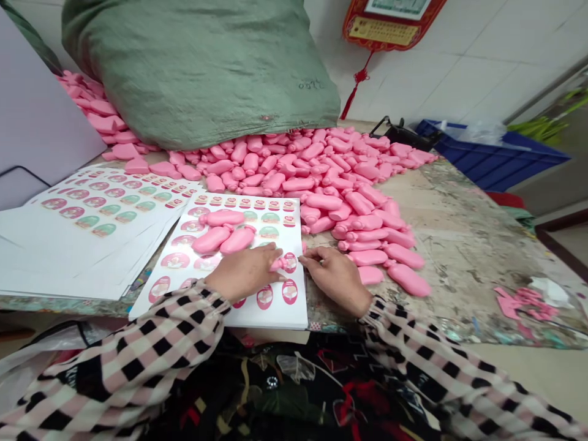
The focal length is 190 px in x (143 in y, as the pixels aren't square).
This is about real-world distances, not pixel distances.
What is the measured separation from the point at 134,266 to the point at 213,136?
43.6cm

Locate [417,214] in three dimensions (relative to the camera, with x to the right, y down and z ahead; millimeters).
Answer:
(321, -23, 557)

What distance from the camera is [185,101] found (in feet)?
1.455

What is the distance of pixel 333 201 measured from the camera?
16.33 inches

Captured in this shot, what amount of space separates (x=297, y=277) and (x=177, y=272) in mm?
199

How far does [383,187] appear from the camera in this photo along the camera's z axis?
62.6 cm

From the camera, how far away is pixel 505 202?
134.3 centimetres

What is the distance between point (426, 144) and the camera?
0.823 metres

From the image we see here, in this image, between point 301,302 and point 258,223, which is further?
point 258,223

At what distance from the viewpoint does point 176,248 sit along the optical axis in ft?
1.042

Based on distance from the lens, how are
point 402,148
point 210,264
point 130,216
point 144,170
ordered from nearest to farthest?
1. point 210,264
2. point 130,216
3. point 144,170
4. point 402,148

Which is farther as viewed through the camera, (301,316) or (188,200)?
(188,200)

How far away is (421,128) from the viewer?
1036 millimetres

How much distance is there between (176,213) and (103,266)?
173mm

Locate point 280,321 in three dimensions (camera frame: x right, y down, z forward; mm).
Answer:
(-21, 195, 281)

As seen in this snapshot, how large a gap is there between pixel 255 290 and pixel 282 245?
146 millimetres

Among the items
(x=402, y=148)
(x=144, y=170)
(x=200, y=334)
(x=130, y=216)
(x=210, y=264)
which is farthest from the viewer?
(x=402, y=148)

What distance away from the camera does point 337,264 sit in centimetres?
29.6

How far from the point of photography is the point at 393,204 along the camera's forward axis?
50.7 centimetres

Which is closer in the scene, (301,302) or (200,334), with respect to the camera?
(200,334)

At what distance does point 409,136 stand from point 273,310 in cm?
90.7

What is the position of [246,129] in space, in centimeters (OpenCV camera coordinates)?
(-12.4, -31.4, 48.4)

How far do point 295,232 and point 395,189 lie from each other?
1.343ft
